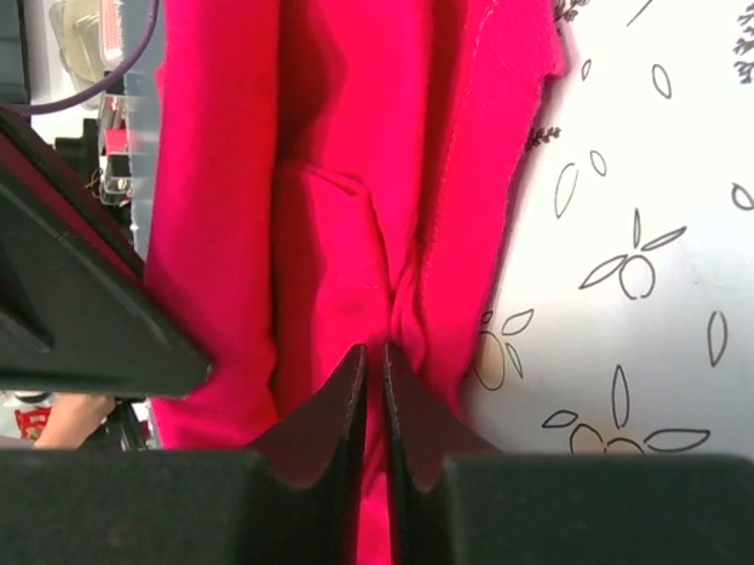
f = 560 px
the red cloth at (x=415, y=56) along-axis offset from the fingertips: 2.8 centimeters.
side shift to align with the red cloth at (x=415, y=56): Right by 0.9 centimeters.
